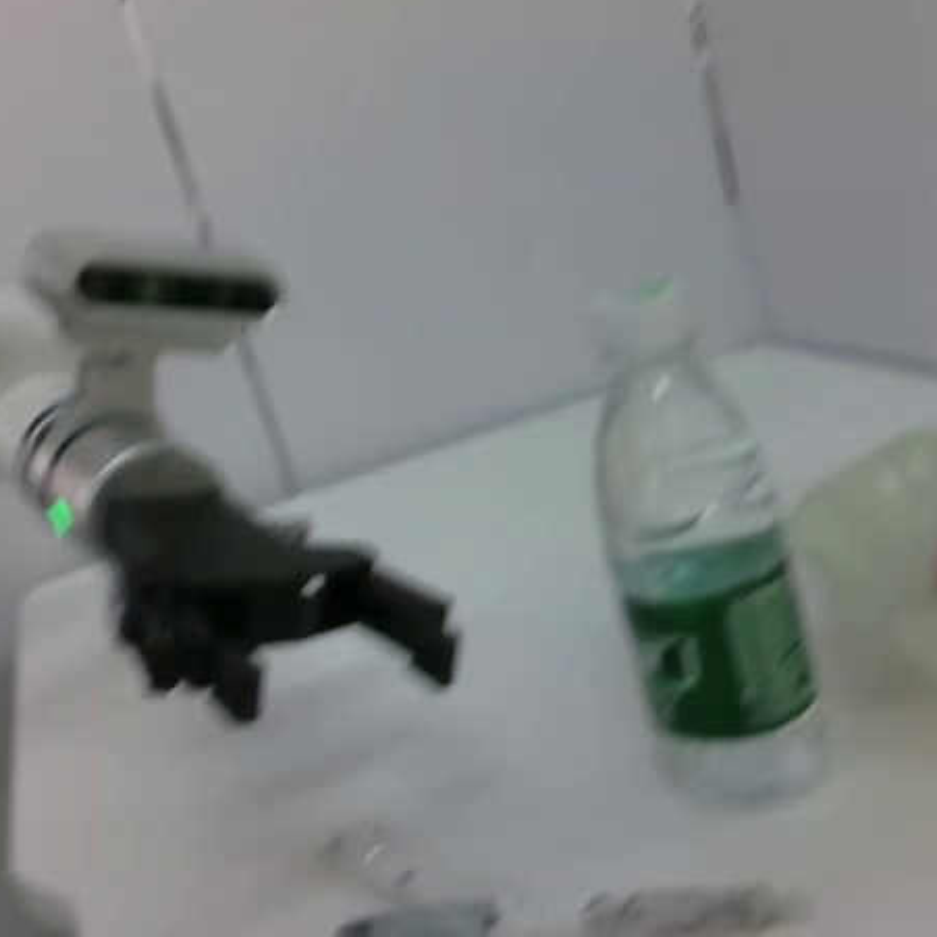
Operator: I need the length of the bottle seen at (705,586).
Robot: about 6.9 inches
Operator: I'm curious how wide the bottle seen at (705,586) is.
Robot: about 2.3 inches
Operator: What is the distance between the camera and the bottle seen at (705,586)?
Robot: about 15.7 inches
